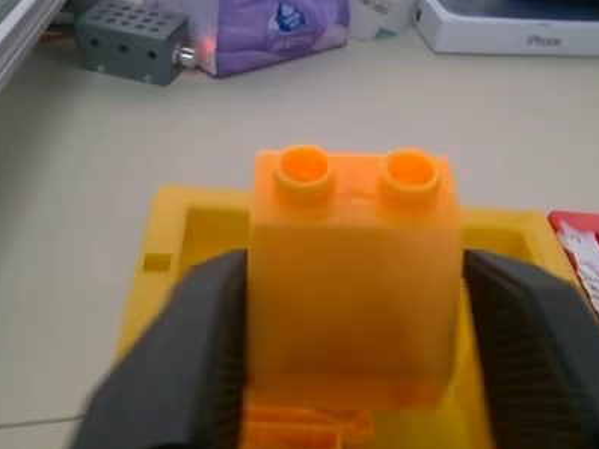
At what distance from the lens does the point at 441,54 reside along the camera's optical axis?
46.5cm

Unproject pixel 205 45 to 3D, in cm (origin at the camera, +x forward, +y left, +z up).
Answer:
(38.9, 6.1, 11.7)

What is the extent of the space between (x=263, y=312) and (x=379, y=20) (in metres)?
0.41

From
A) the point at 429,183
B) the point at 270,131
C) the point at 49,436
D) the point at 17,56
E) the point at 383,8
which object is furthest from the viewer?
the point at 383,8

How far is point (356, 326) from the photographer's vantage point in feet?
0.31

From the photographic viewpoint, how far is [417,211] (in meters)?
0.09

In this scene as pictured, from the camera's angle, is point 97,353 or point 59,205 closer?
point 97,353

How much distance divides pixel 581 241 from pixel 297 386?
0.11m

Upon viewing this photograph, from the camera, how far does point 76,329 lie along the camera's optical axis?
0.23m

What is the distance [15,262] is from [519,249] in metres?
0.20

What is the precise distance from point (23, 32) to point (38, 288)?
128mm

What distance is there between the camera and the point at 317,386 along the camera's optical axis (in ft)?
0.33

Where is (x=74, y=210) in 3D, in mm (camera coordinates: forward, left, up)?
(280, 105, 7)

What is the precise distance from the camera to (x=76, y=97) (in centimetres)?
36.3

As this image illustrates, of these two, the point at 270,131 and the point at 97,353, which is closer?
the point at 97,353

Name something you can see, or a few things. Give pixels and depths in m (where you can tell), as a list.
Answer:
- flat white box (530, 20)
- block (352, 279): 0.092 m

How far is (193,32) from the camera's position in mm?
392

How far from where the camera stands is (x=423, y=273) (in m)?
0.09
